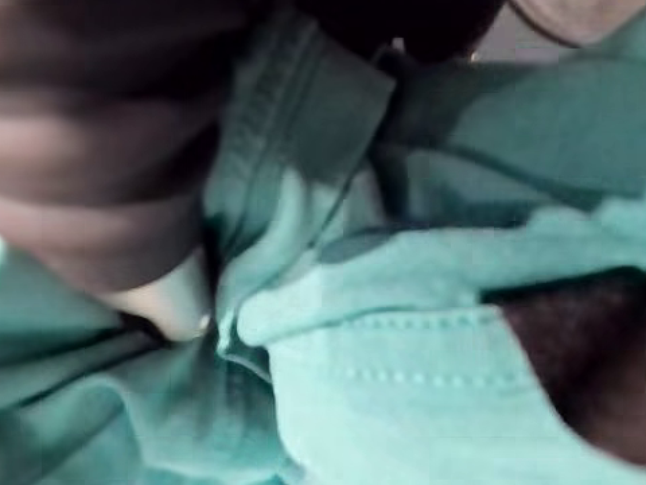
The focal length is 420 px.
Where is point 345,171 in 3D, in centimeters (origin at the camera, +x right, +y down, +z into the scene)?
(0.4, -1.3, 7.9)

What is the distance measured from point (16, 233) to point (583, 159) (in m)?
0.092

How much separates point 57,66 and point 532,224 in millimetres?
66

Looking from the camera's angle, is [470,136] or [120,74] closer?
[120,74]

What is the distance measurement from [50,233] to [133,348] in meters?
0.031

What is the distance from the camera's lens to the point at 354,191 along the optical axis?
0.078 meters

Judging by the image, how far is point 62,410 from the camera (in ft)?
0.251

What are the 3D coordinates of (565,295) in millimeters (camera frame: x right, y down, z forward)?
(36, 8, 60)

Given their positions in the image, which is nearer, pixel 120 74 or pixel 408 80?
pixel 120 74

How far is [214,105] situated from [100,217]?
0.078 ft

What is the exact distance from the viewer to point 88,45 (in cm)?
4.9

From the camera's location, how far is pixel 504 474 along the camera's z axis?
6.0 cm

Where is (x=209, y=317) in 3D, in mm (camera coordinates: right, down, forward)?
(-23, 16, 87)

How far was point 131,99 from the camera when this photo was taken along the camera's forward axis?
0.057 metres

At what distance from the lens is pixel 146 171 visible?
6.2 cm

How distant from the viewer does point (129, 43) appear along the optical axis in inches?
2.05

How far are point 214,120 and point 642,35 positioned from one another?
0.075m

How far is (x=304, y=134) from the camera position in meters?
0.080

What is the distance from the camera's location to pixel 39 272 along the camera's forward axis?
0.074 metres

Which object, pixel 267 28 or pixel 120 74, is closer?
pixel 120 74
